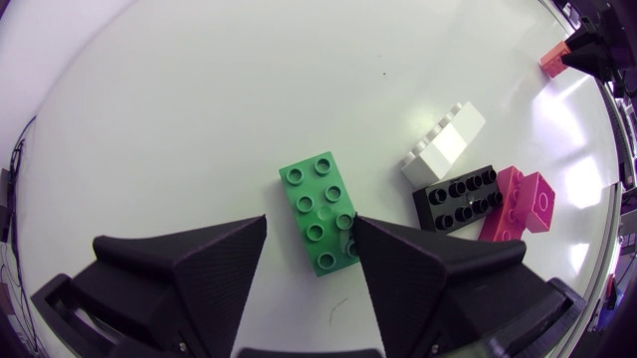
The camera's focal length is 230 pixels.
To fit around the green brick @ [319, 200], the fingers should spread 0.034m.
